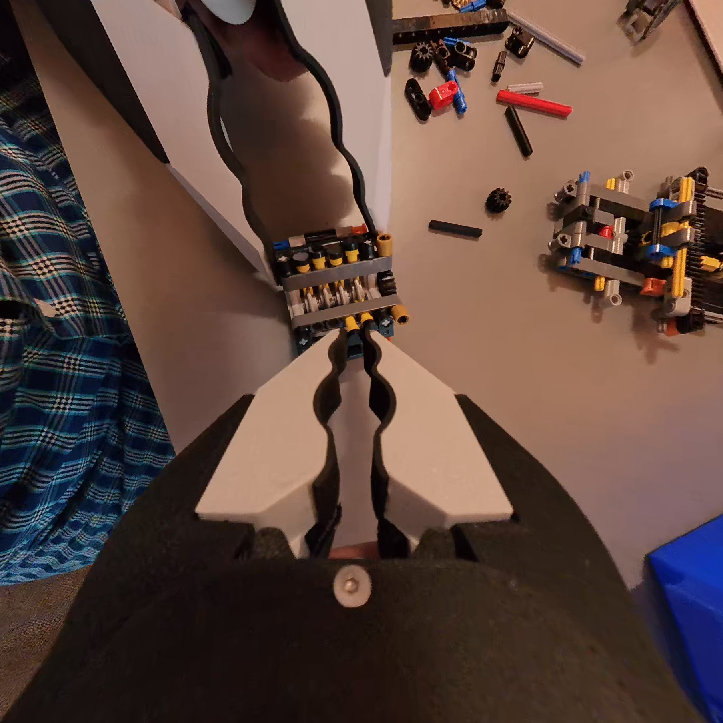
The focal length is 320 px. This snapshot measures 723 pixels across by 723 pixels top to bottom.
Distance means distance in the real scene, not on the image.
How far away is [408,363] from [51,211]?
18.7 centimetres

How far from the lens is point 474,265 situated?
7.59 inches

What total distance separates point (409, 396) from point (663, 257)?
0.619 feet

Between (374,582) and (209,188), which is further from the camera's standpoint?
(209,188)

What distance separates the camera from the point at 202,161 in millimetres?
118

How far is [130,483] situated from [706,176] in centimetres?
43.6

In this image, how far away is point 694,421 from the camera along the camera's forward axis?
0.676ft

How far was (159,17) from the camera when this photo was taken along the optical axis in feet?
0.310

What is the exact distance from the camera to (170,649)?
0.042 m

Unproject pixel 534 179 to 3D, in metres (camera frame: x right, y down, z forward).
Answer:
(0.106, -0.111, 0.201)

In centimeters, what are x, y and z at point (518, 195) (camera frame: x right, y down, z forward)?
(9.5, -10.1, 19.9)

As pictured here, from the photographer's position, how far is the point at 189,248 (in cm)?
17.1

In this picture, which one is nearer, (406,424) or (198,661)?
(198,661)

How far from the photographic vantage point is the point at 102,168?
166 millimetres

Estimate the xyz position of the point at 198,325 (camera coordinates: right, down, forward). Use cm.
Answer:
(-8.7, -1.9, 16.9)

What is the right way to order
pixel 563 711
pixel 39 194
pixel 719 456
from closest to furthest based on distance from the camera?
pixel 563 711, pixel 39 194, pixel 719 456

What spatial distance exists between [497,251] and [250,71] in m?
0.174

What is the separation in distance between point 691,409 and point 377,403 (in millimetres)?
225

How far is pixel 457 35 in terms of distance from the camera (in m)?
0.196

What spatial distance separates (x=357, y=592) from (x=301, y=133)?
0.703 feet

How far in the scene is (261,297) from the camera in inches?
6.88

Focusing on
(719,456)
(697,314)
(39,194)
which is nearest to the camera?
(39,194)

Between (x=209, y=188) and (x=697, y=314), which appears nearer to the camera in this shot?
(x=209, y=188)
